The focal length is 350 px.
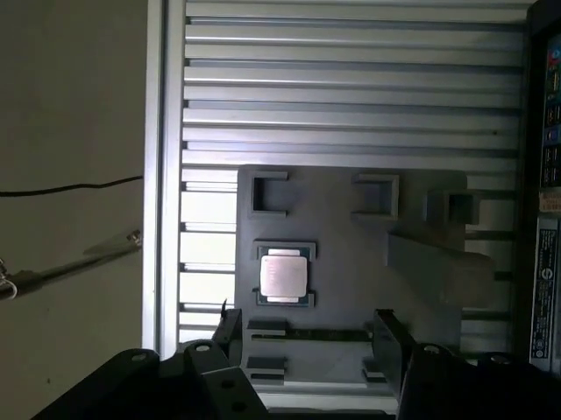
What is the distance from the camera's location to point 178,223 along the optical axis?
0.336 meters

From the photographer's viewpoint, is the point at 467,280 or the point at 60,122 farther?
the point at 60,122

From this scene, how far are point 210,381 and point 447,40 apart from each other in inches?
14.22

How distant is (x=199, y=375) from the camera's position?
0.091m

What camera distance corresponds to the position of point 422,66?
0.327 meters

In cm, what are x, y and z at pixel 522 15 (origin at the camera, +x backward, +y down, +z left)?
(-32.2, -18.7, -22.7)

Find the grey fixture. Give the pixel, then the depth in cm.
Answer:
(344, 282), 32.9 cm

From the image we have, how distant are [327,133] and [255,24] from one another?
125 millimetres

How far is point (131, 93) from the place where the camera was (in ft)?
3.683

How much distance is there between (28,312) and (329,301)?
1246mm

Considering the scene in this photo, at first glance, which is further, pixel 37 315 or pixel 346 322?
pixel 37 315

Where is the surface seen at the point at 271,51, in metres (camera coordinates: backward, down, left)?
(-0.329, -0.156, 0.010)

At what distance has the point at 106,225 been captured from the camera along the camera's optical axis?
1.138 metres

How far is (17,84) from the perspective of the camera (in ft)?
3.697

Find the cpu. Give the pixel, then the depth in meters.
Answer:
(284, 276), 0.315 meters

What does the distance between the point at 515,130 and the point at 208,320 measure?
0.349 metres

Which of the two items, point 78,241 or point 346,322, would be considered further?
point 78,241

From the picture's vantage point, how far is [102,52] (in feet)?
3.679

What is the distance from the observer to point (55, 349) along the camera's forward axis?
1165 mm
